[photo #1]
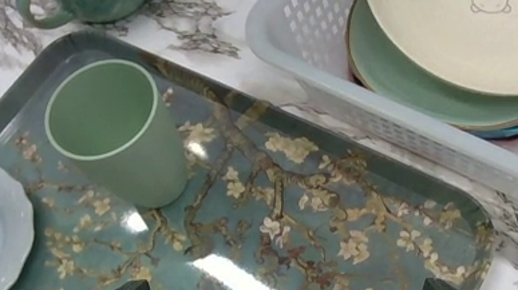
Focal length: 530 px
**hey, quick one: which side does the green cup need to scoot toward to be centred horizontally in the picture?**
right

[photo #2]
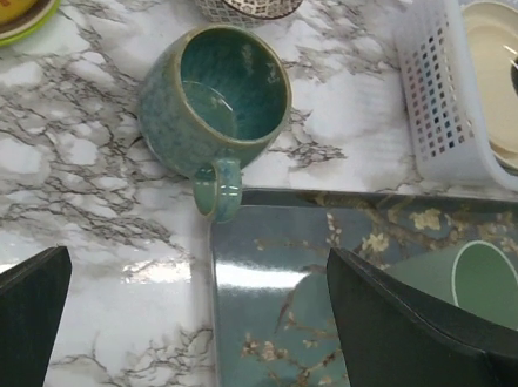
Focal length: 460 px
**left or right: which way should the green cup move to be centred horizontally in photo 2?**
left

